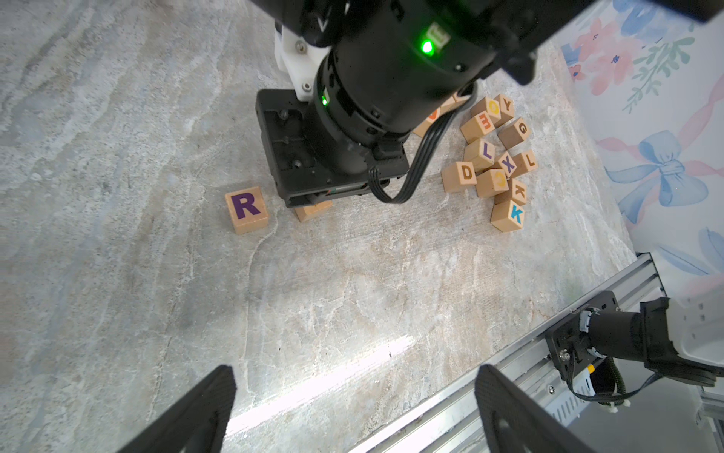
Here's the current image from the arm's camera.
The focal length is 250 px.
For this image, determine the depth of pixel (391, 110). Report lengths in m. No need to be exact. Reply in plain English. About 0.11 m.
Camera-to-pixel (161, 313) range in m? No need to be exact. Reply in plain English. It's about 0.21 m away.
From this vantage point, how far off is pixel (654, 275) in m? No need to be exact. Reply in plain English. Around 0.54 m.
